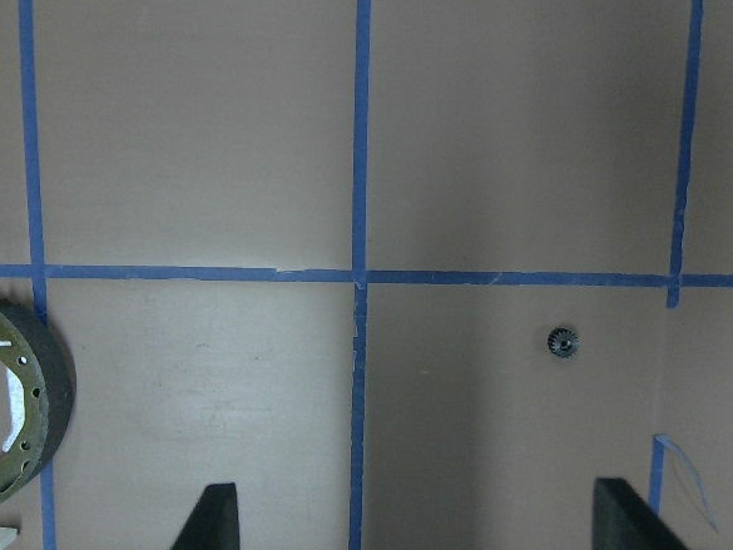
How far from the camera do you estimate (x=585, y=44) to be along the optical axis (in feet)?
1.404

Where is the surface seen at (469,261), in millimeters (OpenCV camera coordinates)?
(78, -10, 442)

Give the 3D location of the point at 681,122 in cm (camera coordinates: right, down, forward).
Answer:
(23.5, -11.4, 43.6)

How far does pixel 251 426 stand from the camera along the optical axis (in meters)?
0.450

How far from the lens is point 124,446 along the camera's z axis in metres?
0.449

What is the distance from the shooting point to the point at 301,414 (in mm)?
450

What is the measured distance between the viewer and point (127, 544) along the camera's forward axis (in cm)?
45.7

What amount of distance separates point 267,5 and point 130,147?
14.2 cm

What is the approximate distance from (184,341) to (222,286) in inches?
2.03

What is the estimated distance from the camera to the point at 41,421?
1.372 ft

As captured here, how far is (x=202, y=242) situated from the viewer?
17.11 inches

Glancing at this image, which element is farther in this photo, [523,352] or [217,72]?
[523,352]

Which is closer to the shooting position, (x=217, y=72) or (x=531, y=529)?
(x=217, y=72)

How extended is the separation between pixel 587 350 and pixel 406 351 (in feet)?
0.461

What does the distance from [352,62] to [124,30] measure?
164mm

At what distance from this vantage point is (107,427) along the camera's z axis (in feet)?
1.465

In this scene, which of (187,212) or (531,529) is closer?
(187,212)

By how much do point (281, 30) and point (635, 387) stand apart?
38.1 cm

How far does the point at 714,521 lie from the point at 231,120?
49.7 centimetres

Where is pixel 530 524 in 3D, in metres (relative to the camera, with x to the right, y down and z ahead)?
(0.132, 0.201, 0.464)

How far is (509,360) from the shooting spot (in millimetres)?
450
